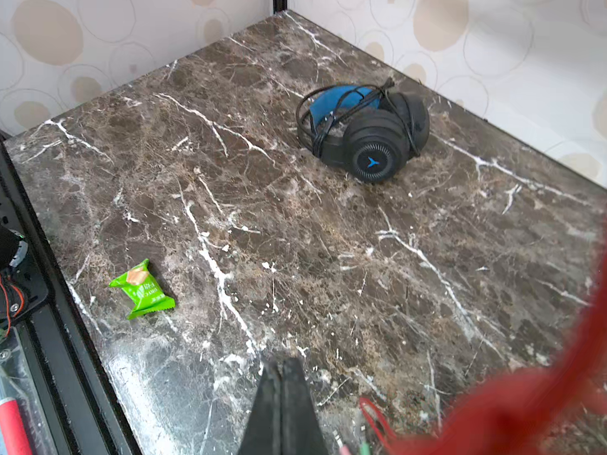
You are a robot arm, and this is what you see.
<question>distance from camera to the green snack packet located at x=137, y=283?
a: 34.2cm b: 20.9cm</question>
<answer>a</answer>
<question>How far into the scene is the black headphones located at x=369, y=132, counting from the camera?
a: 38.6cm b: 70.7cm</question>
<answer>a</answer>
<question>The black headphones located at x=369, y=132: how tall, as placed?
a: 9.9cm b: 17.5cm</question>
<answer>a</answer>
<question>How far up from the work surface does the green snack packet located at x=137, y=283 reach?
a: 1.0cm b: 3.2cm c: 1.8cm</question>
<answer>b</answer>
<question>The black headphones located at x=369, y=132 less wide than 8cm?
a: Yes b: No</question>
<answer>b</answer>
